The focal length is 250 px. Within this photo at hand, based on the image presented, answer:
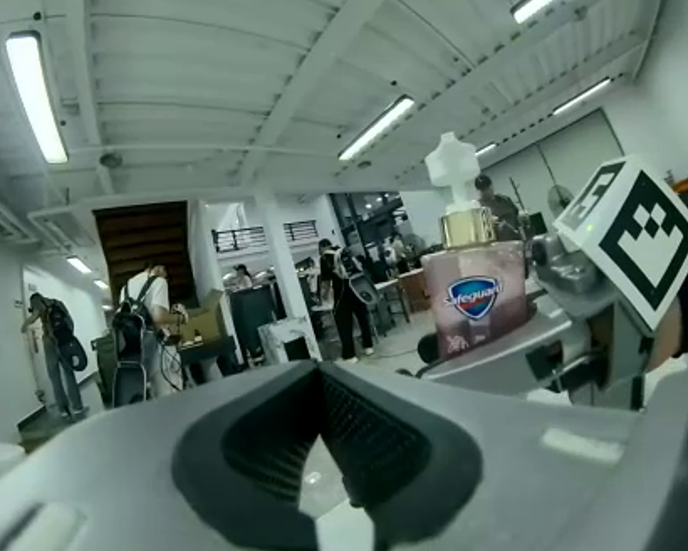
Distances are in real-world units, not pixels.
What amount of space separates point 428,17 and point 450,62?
0.767 meters

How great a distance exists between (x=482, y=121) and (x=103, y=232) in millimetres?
5994

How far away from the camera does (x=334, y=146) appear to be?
3135mm

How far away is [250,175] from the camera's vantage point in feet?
9.411

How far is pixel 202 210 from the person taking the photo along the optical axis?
292.4cm

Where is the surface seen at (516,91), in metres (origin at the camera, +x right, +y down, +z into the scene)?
(2.627, -2.560, 2.789)

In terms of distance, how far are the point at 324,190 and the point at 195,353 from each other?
2.901m

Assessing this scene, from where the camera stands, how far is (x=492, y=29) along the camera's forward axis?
5.186ft

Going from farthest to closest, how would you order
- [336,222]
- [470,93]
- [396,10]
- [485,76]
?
[336,222]
[470,93]
[485,76]
[396,10]

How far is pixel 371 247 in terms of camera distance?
16.663 ft

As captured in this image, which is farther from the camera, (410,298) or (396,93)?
(410,298)

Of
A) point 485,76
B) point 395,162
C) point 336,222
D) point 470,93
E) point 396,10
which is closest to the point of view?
point 396,10

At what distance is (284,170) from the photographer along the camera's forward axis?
3293mm

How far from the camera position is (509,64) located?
84.31 inches

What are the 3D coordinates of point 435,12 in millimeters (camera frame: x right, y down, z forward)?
(809, -2030, 1335)

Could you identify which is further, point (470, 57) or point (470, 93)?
point (470, 93)

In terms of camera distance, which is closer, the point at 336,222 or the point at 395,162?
the point at 395,162

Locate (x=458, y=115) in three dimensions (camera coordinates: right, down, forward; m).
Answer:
(1.760, -2.286, 3.143)

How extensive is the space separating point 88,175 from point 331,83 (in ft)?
8.894

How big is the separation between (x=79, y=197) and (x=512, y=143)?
271.43 inches

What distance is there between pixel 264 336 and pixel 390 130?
3125mm

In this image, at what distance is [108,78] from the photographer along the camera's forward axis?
95.8 cm

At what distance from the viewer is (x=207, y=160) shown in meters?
2.456
